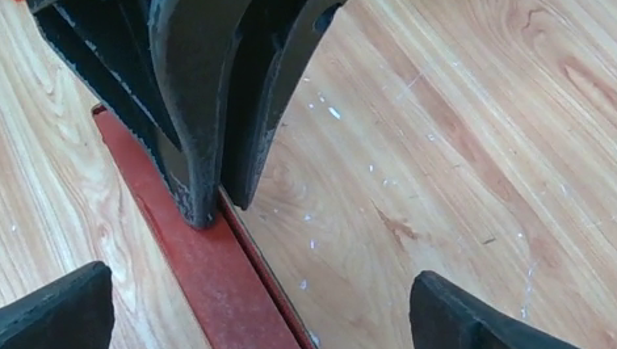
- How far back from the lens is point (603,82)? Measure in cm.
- 34.8 centimetres.
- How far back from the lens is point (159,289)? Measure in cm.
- 25.3 centimetres.
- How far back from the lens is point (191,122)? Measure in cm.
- 13.3 centimetres.
